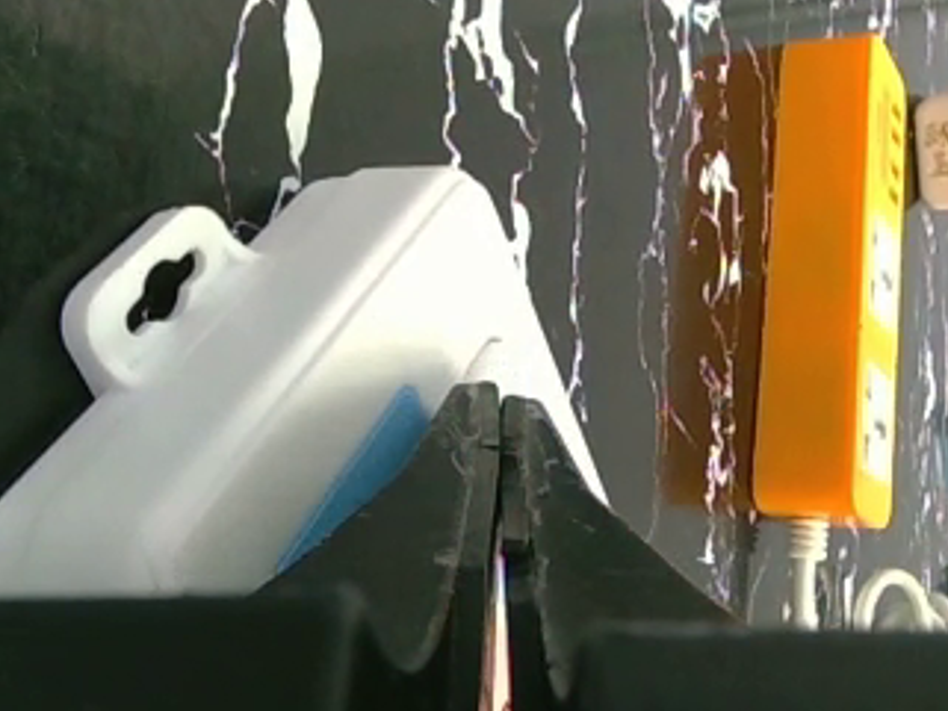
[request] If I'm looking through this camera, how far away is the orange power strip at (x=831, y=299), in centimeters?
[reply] 34.9 cm.
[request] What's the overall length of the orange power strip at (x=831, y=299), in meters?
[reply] 0.155 m.
